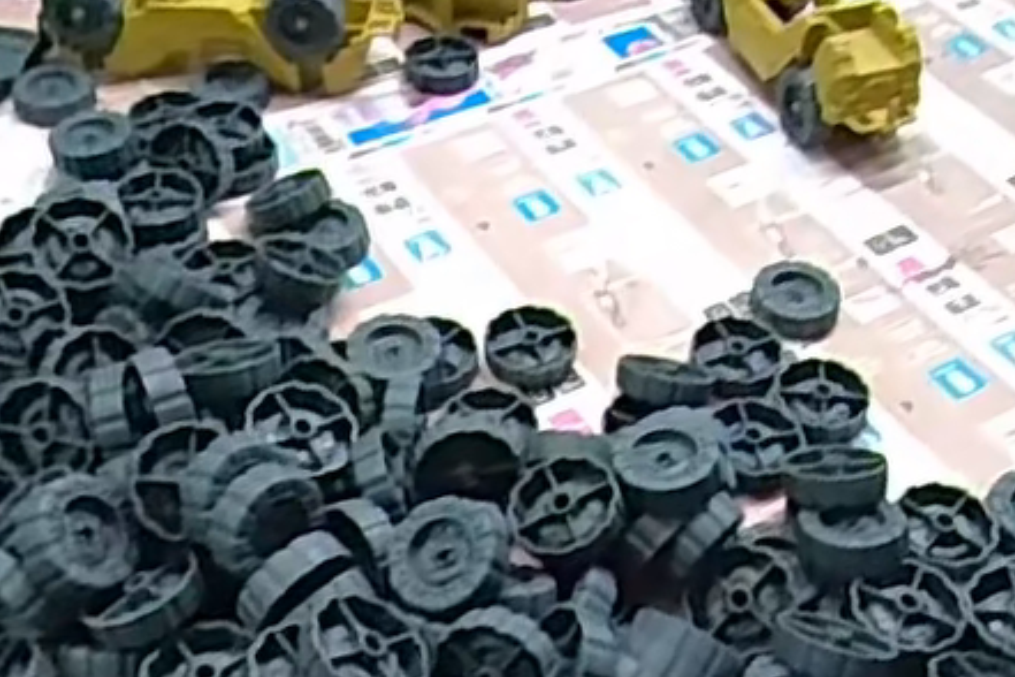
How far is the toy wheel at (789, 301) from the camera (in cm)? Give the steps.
Opposite edges: (748, 299), (842, 299)
True span ≈ 4.2 cm
Span in the image = 842 - 748 = 94 px
Focal length ≈ 1350 px
Distance = focal length · true span / span in the image = 1350 · 4.2 / 94 = 60.3 cm
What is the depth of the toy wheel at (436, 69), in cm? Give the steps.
Opposite edges: (401, 65), (480, 65)
True span ≈ 4.1 cm
Span in the image = 480 - 401 = 79 px
Distance = focal length · true span / span in the image = 1350 · 4.1 / 79 = 70.1 cm
